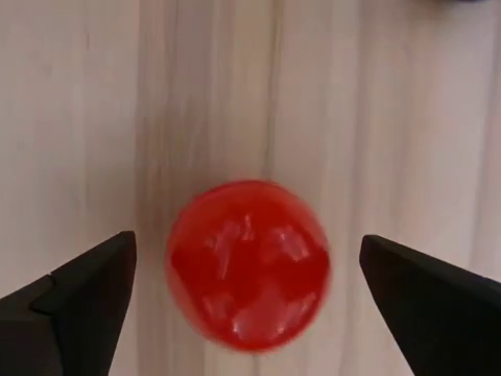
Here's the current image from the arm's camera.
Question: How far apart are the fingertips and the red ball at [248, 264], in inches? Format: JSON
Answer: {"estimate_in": 0.4}

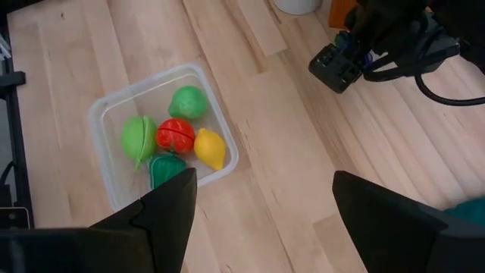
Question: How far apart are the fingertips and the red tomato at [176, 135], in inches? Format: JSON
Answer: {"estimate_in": 9.5}

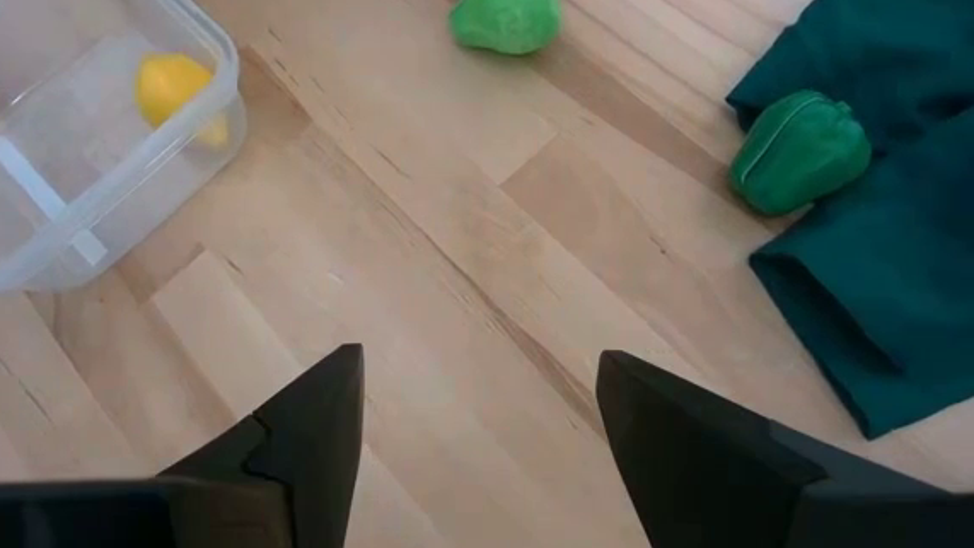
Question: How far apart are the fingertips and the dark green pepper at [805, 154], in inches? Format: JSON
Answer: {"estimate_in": 8.9}

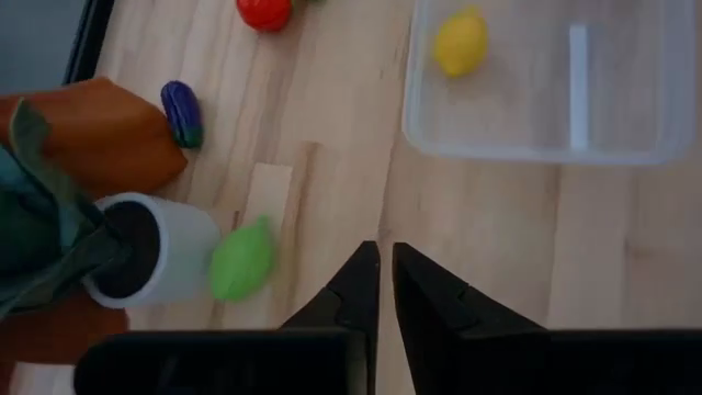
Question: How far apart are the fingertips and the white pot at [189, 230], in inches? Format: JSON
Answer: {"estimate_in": 10.0}

